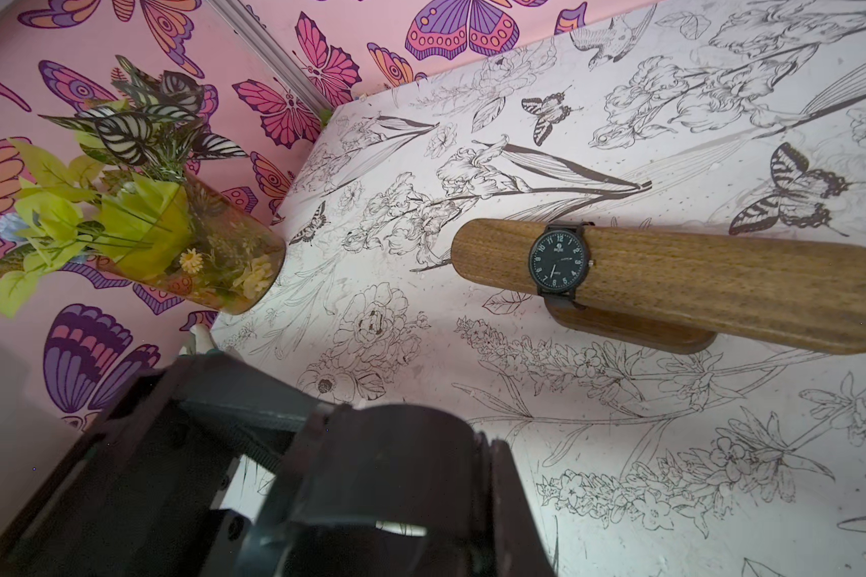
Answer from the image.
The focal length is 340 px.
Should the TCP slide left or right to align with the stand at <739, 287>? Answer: Right for the stand at <739, 287>.
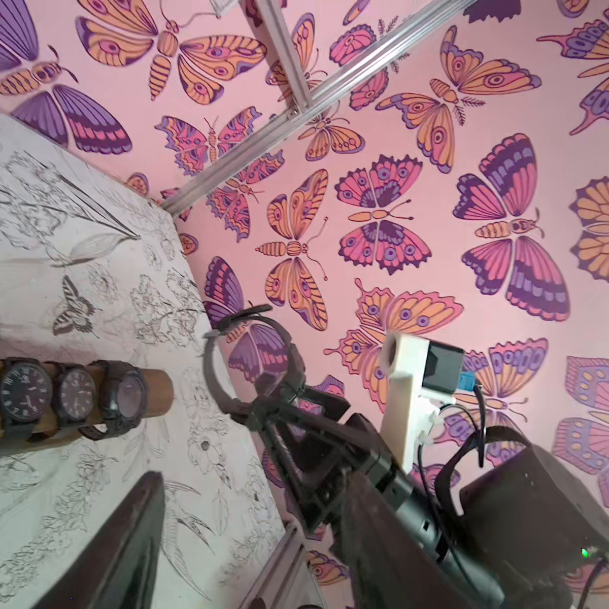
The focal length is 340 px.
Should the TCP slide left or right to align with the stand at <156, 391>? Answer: Left for the stand at <156, 391>.
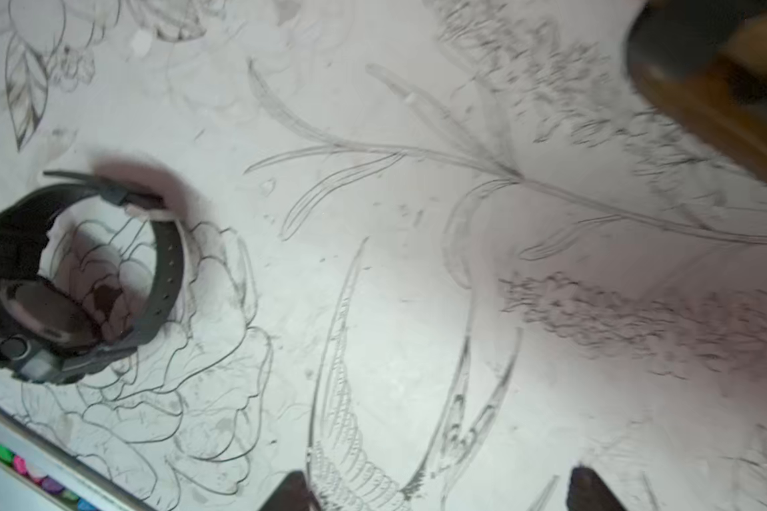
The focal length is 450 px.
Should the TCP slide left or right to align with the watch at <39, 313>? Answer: Left for the watch at <39, 313>.
